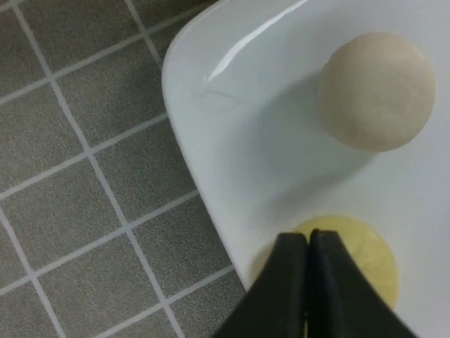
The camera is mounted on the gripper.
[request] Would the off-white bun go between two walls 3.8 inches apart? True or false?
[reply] True
